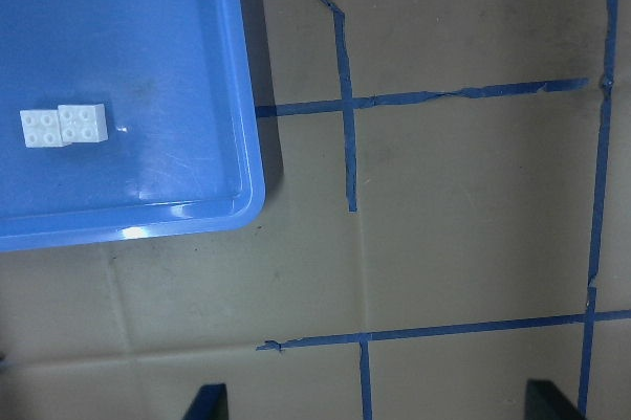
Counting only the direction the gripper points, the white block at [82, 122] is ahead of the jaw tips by 27.4 cm.
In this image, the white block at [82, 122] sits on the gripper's left.
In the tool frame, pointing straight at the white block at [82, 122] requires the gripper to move up.
